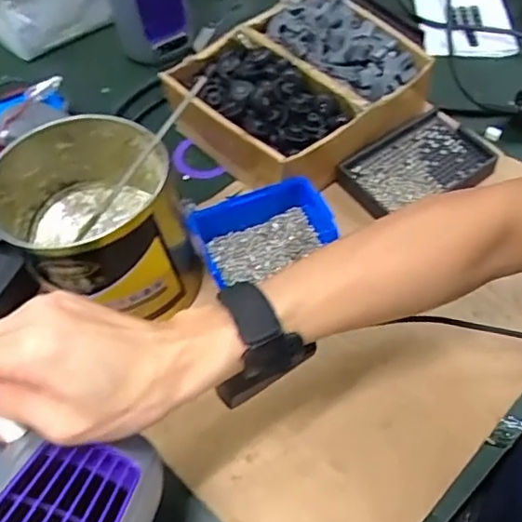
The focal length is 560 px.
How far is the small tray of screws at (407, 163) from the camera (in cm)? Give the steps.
Endpoints: (358, 204), (476, 135)
Actual span ≈ 13.9 cm
Apparent span = √((476 − 358)² + (204 − 135)²) = 137 px
Depth = focal length × actual span / apparent span = 560 × 13.9 / 137 = 56.8 cm
